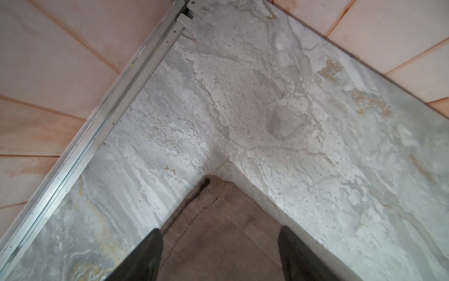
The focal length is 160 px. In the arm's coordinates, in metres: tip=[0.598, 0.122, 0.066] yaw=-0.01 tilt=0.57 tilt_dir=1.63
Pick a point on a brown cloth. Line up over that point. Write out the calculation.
Brown cloth: pixel (220, 233)
Spot straight below the gripper: (220, 211)
Error right in the image ≈ 0.000 m
Error up in the image ≈ -0.019 m
Image right, in the arm's axes = (cos(yaw), sin(yaw)) = (cos(-0.01), sin(-0.01)) = (1.000, -0.010)
Image up, in the arm's axes = (-sin(yaw), cos(yaw)) = (0.010, 1.000)
Move = error right · image right + error up · image up = 0.000 · (1.000, -0.010) + (-0.019) · (0.010, 1.000) = (0.000, -0.019) m
Target = tip + move = (0.598, 0.122) + (0.000, -0.019) = (0.598, 0.103) m
Length of the move = √(0.000² + (-0.019)²) = 0.019 m
Lined up before moving (within 0.02 m)? 0.019 < 0.02, so yes
